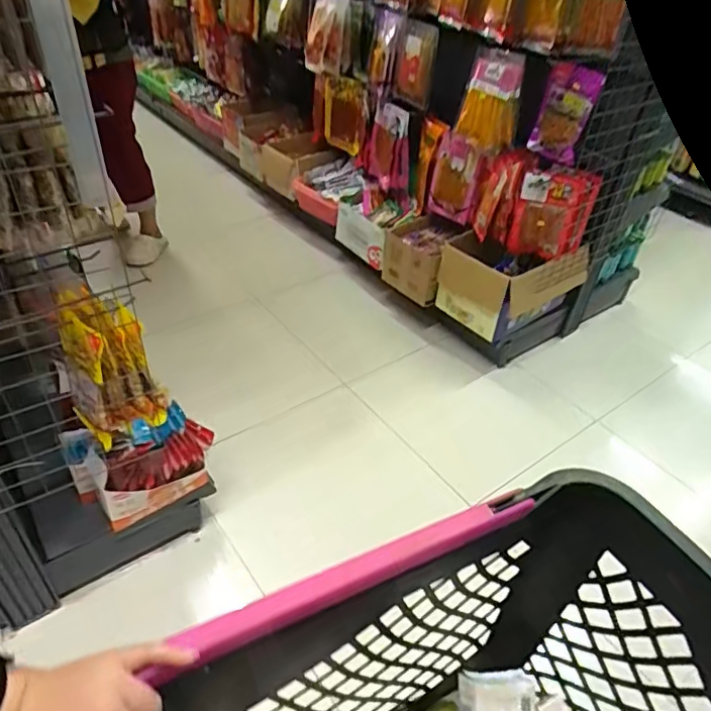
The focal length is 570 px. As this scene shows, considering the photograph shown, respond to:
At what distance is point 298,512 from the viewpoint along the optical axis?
1.528 metres

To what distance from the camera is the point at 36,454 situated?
3.294ft

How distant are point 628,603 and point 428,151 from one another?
1799 millimetres

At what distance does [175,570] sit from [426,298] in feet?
4.011

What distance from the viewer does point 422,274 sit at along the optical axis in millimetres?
2041

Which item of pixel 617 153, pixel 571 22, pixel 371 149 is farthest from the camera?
pixel 371 149

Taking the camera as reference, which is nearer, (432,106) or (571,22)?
(571,22)

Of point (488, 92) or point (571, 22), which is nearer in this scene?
point (571, 22)

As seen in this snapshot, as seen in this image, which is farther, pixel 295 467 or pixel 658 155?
pixel 658 155

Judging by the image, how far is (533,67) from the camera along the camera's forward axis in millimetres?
1621

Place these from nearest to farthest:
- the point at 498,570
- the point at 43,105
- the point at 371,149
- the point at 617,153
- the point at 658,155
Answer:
the point at 498,570, the point at 43,105, the point at 617,153, the point at 658,155, the point at 371,149

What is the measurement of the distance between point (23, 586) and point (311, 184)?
2.023m

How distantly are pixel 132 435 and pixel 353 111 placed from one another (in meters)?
1.774

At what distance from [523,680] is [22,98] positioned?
128.1 cm

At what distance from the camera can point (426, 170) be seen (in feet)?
6.977

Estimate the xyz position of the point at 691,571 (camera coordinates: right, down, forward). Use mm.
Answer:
(326, 209, 551)

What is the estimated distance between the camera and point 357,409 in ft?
5.644

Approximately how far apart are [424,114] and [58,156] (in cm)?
149.7

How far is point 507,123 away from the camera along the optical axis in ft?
5.798

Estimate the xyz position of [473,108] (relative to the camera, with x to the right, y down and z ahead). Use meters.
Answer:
(0.372, -0.781, 1.794)

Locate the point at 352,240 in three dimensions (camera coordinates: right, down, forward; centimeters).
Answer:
(-1.1, -49.5, 245.0)

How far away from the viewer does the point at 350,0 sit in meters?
2.289

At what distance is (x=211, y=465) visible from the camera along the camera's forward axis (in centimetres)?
159.2
